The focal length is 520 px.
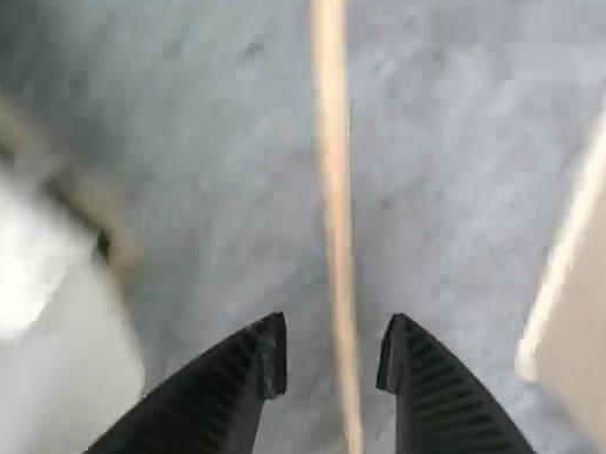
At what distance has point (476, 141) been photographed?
18.8 centimetres

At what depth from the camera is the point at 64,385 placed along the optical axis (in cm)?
18.0

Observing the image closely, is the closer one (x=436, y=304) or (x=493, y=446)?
(x=493, y=446)

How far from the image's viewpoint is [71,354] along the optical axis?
17.6 cm

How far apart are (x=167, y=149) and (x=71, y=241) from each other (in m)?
0.04

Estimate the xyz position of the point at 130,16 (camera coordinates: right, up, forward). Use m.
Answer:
(-0.048, 0.058, 0.148)

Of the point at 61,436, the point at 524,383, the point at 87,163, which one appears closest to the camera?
the point at 87,163

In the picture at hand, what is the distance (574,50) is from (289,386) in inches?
6.41

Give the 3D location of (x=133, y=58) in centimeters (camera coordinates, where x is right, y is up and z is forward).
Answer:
(-4.8, 4.8, 15.2)

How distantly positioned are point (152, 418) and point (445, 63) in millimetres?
141

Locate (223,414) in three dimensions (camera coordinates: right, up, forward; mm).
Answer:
(-14, -33, 93)

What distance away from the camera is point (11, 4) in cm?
14.1

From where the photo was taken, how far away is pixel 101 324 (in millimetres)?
174

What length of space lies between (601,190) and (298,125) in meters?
0.12

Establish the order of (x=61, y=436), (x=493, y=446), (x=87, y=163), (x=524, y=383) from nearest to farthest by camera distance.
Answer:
(x=493, y=446) < (x=87, y=163) < (x=61, y=436) < (x=524, y=383)

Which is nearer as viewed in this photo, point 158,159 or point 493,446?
point 493,446

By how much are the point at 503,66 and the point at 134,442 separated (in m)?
0.16

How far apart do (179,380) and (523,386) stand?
7.99 inches

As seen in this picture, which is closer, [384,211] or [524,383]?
[384,211]

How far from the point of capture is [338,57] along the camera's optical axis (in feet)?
0.54

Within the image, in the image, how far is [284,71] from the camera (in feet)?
0.54

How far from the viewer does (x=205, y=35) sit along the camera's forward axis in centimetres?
15.4

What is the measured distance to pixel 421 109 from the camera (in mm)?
179
